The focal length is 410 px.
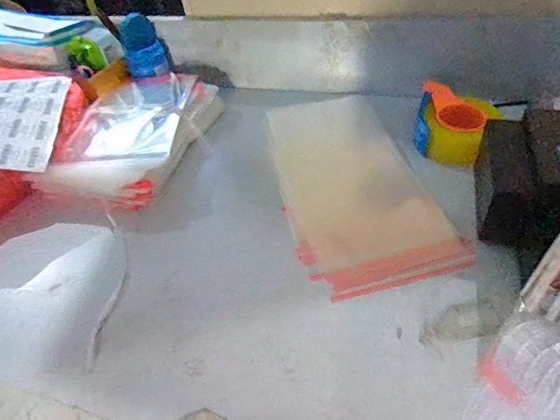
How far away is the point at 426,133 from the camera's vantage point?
66.7 cm

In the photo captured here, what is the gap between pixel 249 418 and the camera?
0.427 m

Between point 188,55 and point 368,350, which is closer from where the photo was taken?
point 368,350

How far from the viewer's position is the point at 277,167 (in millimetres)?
702

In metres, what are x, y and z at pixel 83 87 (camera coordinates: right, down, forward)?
(-0.400, -0.249, 0.834)

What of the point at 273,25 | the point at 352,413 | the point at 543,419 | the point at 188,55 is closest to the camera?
the point at 543,419

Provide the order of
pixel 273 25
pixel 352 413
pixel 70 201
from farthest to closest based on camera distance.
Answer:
pixel 273 25, pixel 70 201, pixel 352 413

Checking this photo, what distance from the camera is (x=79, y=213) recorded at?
702mm

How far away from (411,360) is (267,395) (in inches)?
6.43

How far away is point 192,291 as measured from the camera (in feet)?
1.782

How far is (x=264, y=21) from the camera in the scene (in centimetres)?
81.6

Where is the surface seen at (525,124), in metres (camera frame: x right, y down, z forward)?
(0.333, -0.116, 0.555)

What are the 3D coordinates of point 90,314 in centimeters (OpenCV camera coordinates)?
(-24.5, 13.4, 52.9)

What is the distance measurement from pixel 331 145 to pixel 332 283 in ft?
0.968

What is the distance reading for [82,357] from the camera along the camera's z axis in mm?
490

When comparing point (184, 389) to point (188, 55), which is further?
point (188, 55)

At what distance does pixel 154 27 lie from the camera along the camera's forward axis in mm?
887

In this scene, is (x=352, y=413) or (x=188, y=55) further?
(x=188, y=55)

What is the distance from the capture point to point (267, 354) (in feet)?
1.568

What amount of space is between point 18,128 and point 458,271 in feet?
2.309

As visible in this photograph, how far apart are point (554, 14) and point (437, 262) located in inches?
18.75

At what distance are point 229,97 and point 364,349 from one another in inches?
24.38

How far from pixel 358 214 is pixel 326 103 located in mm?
317
